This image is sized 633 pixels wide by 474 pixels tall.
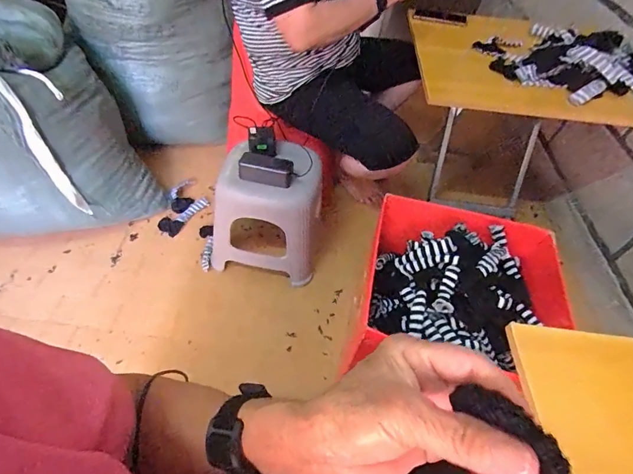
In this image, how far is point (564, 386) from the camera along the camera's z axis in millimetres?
462

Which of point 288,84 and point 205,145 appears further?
point 205,145

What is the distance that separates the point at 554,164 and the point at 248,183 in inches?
44.36

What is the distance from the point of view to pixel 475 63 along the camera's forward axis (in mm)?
1121

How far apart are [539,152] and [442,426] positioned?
4.907ft

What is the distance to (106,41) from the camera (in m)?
1.286

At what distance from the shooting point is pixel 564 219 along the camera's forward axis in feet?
4.605

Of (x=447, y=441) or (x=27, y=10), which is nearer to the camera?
(x=447, y=441)

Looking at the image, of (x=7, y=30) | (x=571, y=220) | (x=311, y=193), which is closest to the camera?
(x=311, y=193)

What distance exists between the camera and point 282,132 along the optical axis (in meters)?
1.220

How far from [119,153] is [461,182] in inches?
50.49

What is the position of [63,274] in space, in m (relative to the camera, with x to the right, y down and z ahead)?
(-0.783, 0.117, 1.089)

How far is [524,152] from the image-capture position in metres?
1.411

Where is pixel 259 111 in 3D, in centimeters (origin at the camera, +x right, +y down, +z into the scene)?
(-20.7, -44.5, 131.0)

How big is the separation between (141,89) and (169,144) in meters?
0.256

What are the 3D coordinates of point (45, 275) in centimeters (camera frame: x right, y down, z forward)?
(-82.9, 11.7, 107.1)

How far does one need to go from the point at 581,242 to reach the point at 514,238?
659 millimetres

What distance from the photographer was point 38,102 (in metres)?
0.935

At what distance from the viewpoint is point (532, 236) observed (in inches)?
34.01

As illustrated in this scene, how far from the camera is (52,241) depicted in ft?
3.759

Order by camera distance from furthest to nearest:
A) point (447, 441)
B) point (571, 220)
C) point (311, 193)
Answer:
1. point (571, 220)
2. point (311, 193)
3. point (447, 441)

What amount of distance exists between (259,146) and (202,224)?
413 mm
